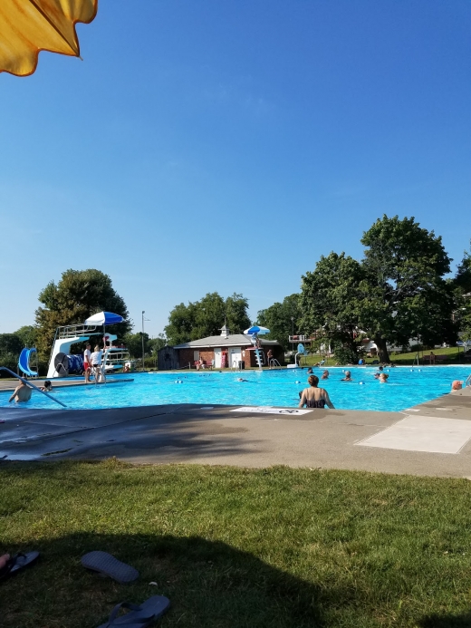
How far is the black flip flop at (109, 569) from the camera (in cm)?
295.3
